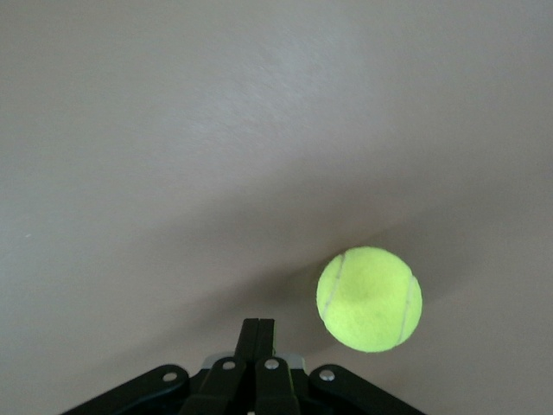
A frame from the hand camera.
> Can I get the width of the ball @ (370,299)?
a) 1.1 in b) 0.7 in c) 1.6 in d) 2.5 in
d) 2.5 in
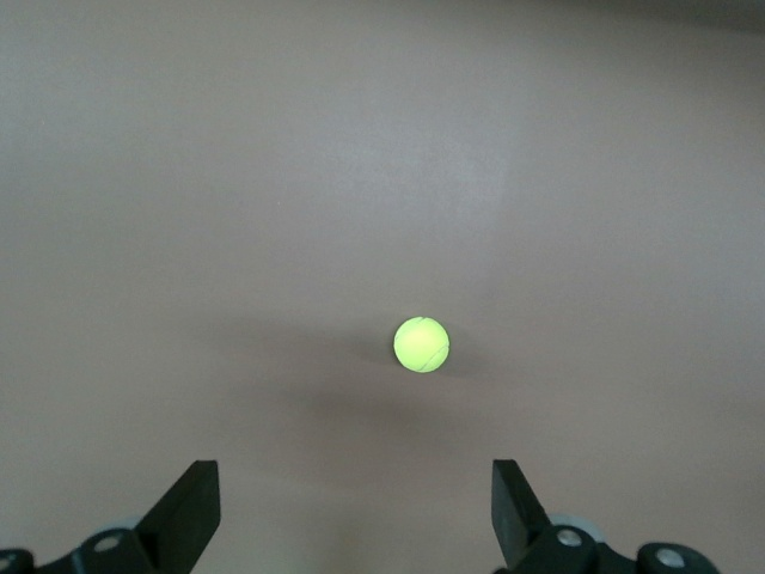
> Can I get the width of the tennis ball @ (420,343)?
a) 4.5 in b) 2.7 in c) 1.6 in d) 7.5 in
b) 2.7 in
